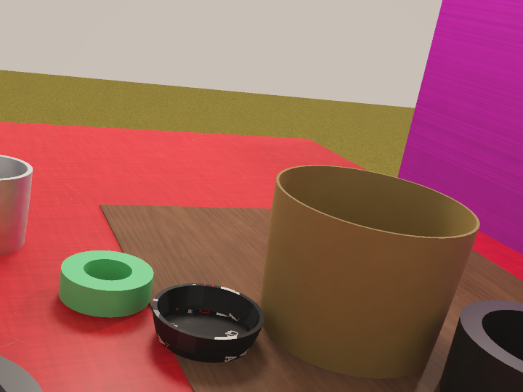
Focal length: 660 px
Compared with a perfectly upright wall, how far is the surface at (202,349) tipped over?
~15 deg
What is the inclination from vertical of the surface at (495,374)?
~0 deg
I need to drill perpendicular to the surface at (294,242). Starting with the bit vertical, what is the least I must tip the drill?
~87 deg
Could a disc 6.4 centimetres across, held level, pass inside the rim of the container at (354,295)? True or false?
true
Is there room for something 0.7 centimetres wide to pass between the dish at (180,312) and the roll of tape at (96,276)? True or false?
true
